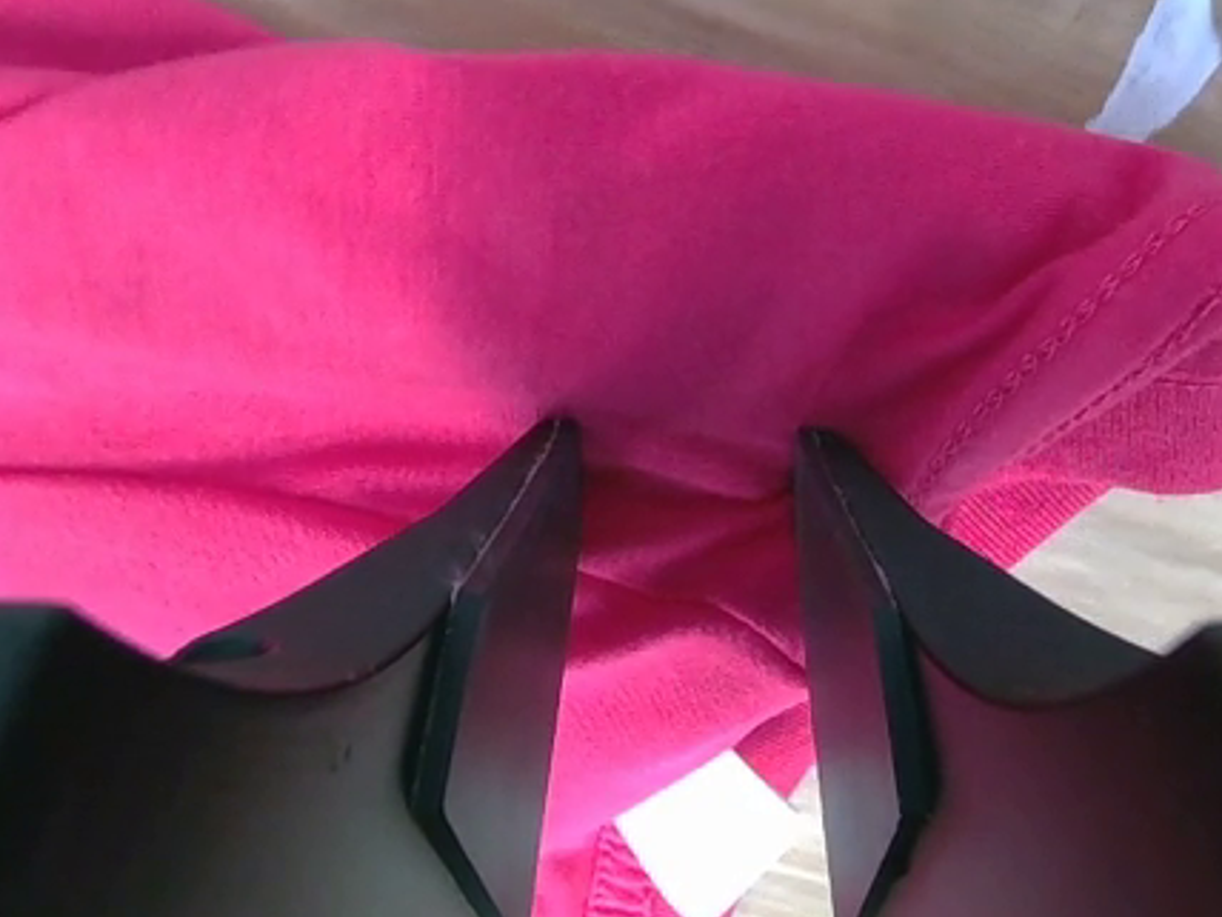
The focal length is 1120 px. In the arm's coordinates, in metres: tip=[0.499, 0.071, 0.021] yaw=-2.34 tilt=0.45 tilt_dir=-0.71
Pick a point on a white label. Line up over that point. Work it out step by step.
White label: pixel (712, 855)
Where the gripper would land: (680, 445)
Gap right in the image ≈ 0.005 m
Gap up in the image ≈ -0.066 m
Image right, in the arm's axes = (cos(yaw), sin(yaw)) = (cos(-2.34), sin(-2.34)) = (-0.696, -0.718)
Image up, in the arm's axes = (-sin(yaw), cos(yaw)) = (0.718, -0.696)
Move = gap right × image right + gap up × image up = 0.005 × (-0.696, -0.718) + (-0.066) × (0.718, -0.696) = (-0.051, 0.042) m
New position = tip + move = (0.499, 0.071) + (-0.051, 0.042) = (0.448, 0.113) m
Distance to move = √((-0.051)² + 0.042²) = 0.066 m
Lined up before moving (within 0.02 m)? 0.066 ≥ 0.02, so no
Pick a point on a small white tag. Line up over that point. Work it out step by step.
Small white tag: pixel (1172, 55)
Where the gripper would land: (680, 445)
Gap right in the image ≈ 0.056 m
Gap up in the image ≈ 0.053 m
Image right, in the arm's axes = (cos(yaw), sin(yaw)) = (cos(-2.34), sin(-2.34)) = (-0.696, -0.718)
Image up, in the arm's axes = (-sin(yaw), cos(yaw)) = (0.718, -0.696)
Move = gap right × image right + gap up × image up = 0.056 × (-0.696, -0.718) + 0.053 × (0.718, -0.696) = (-0.001, -0.077) m
New position = tip + move = (0.499, 0.071) + (-0.001, -0.077) = (0.498, -0.006) m
Distance to move = √((-0.001)² + (-0.077)²) = 0.077 m
Lined up before moving (within 0.02 m)? 0.077 ≥ 0.02, so no
